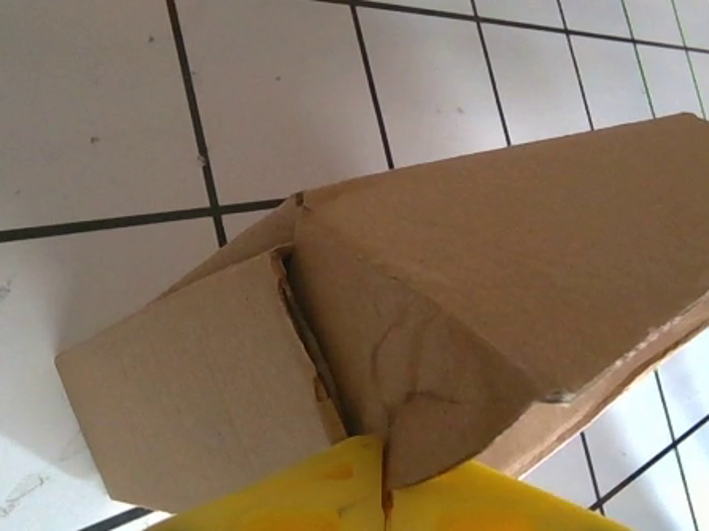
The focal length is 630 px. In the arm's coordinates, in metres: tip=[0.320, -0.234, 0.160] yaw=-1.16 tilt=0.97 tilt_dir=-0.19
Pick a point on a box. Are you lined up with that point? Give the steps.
Box: pixel (503, 255)
Spot straight below the gripper: (217, 455)
Gap right in the image ≈ 0.006 m
Gap up in the image ≈ 0.030 m
Image right, in the arm's axes = (cos(yaw), sin(yaw)) = (cos(-1.16), sin(-1.16)) = (0.399, -0.917)
Image up, in the arm's axes = (-sin(yaw), cos(yaw)) = (0.917, 0.399)
Move = gap right × image right + gap up × image up = 0.006 × (0.399, -0.917) + 0.030 × (0.917, 0.399) = (0.030, 0.006) m
Target = tip + move = (0.320, -0.234) + (0.030, 0.006) = (0.350, -0.228) m
Distance to move = √(0.030² + 0.006²) = 0.031 m
Lined up (within 0.02 m)? 0.031 ≥ 0.02, so no
